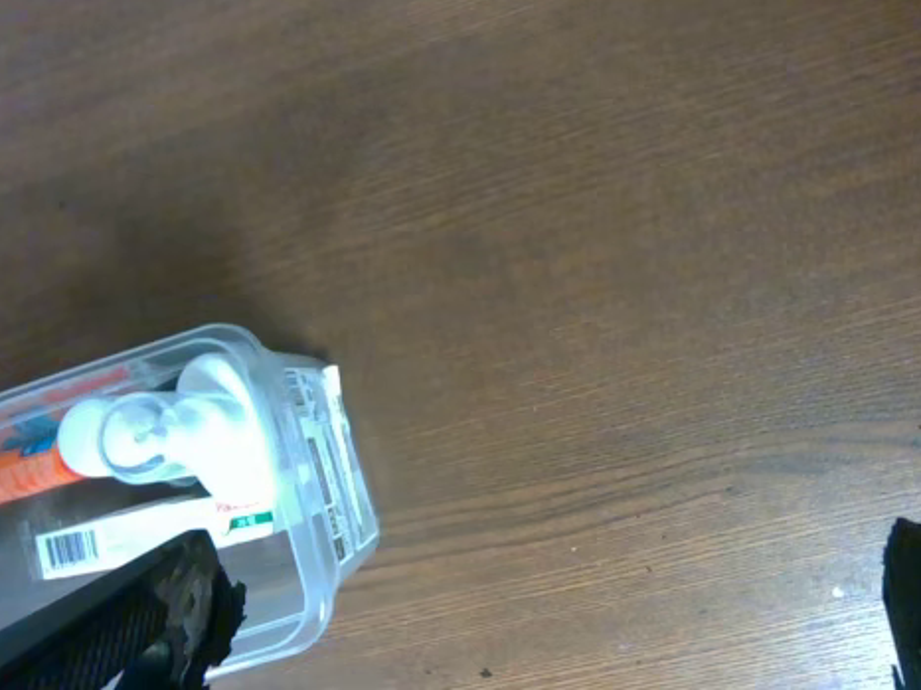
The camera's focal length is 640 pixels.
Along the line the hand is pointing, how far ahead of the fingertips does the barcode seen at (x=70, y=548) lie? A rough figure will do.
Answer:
Close to 0.16 m.
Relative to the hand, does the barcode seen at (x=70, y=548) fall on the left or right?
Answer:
For the barcode seen at (x=70, y=548), it's left.
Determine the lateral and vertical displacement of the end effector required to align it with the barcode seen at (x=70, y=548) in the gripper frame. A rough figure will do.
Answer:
It's 0.22 m to the left and 0.15 m down.
